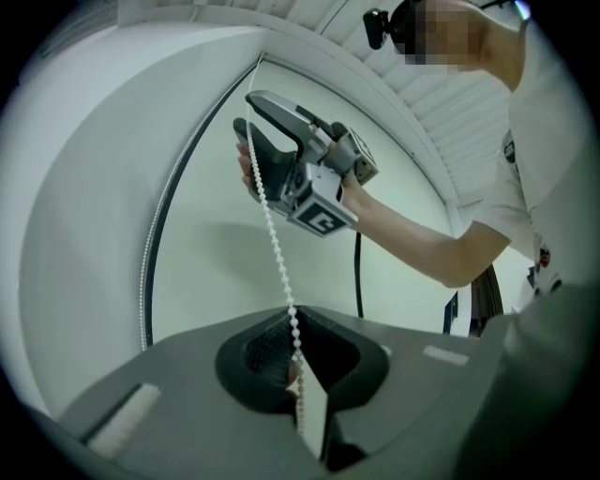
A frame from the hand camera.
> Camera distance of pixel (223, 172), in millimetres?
255 millimetres
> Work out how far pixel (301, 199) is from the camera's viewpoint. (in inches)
6.2 inches
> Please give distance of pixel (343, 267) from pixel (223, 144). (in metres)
0.408 metres
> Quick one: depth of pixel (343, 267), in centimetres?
33.1 centimetres
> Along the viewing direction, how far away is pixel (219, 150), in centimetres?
26.1 centimetres
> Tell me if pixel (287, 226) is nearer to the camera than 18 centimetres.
No
